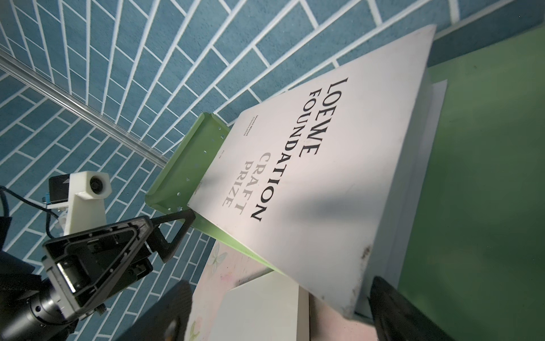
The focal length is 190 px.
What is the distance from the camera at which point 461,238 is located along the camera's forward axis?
0.10 metres

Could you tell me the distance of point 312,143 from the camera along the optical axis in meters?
0.16

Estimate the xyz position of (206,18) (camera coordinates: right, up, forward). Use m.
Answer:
(-0.103, 0.220, 0.282)

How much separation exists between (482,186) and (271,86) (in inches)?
12.29

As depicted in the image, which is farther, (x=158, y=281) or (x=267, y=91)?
(x=158, y=281)

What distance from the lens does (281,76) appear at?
32.1cm

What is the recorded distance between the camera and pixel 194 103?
44.7 centimetres

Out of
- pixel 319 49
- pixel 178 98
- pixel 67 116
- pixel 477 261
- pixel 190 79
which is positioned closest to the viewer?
pixel 477 261

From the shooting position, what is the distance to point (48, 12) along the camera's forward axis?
36.1cm

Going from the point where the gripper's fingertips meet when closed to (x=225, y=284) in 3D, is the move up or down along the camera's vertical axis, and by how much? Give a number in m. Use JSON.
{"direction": "down", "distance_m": 0.273}

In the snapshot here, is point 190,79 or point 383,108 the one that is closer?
point 383,108

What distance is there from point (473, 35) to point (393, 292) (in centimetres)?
28.6

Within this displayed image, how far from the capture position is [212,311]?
606 millimetres

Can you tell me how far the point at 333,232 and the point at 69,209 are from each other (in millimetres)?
263

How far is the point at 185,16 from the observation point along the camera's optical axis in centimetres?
28.9

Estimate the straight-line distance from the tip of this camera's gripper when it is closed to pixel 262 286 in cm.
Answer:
41.9

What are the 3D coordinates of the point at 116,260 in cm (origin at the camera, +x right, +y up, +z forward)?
(-13.3, -6.3, 16.0)

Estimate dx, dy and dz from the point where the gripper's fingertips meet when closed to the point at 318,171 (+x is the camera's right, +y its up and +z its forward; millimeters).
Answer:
(31, 55, 46)

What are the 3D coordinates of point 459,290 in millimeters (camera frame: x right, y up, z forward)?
(87, -50, 91)

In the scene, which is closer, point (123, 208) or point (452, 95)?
point (452, 95)

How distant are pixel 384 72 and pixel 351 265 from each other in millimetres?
129

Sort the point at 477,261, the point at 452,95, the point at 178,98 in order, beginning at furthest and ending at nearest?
the point at 178,98 > the point at 452,95 > the point at 477,261

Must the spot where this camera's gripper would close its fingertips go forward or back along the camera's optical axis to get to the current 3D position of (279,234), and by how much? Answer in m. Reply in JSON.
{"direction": "forward", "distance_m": 0.041}

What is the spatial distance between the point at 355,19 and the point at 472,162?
208mm

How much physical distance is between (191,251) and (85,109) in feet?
1.90

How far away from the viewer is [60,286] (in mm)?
146

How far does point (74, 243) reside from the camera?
6.11 inches
